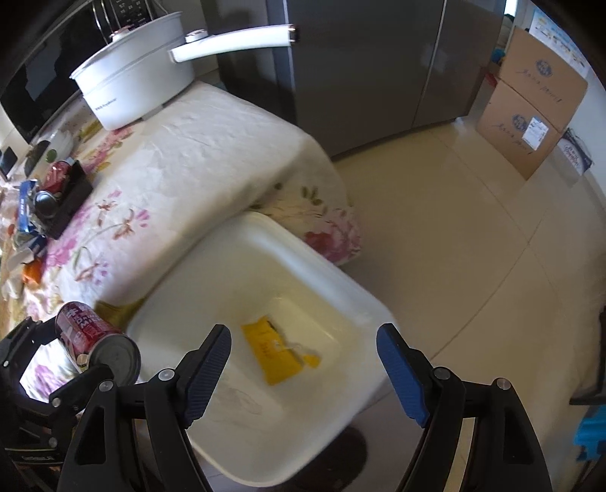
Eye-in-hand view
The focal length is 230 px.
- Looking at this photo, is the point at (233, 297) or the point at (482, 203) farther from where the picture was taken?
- the point at (482, 203)
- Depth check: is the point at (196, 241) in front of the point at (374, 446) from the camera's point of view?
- yes
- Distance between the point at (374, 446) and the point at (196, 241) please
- 18.4 inches
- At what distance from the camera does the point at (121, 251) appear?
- 6.8 inches
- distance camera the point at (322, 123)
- 16.8 inches
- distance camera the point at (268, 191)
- 8.5 inches
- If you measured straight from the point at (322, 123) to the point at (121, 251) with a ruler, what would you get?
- 17.2 inches
